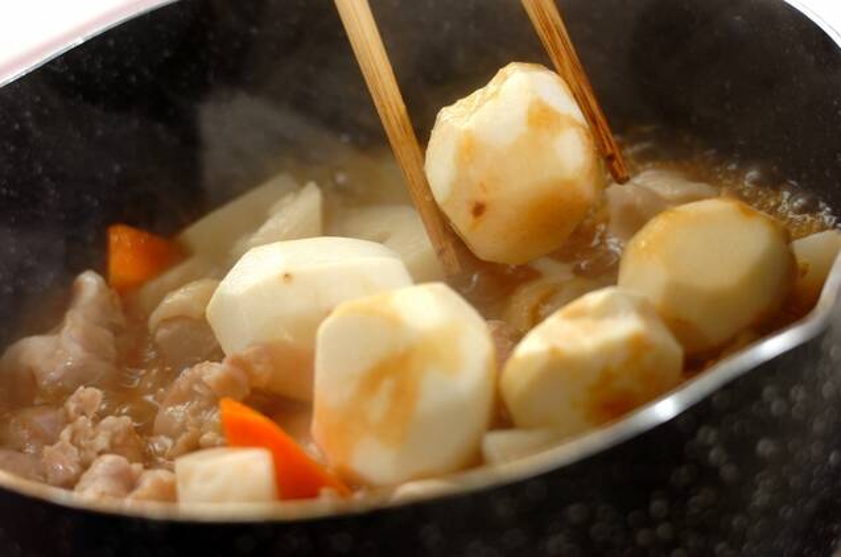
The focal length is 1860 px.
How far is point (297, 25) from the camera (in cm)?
57.2
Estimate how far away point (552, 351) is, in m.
0.387
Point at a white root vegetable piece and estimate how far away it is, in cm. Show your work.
Pixel: (297, 298)
Edges: (221, 343), (387, 248)
Span in pixels = √((387 − 221)² + (343 − 248)²) = 191 px
Real span ≈ 4.6 cm
Depth = focal length × real span / span in pixels = 1860 × 4.6 / 191 = 44.8 cm
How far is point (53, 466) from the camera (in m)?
0.451
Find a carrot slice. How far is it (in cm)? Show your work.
Pixel: (281, 449)
Edges: (219, 404), (347, 495)
Span in pixels = √((347 − 219)² + (495 − 404)²) = 157 px
Real span ≈ 3.4 cm
Depth = focal length × real span / span in pixels = 1860 × 3.4 / 157 = 40.3 cm
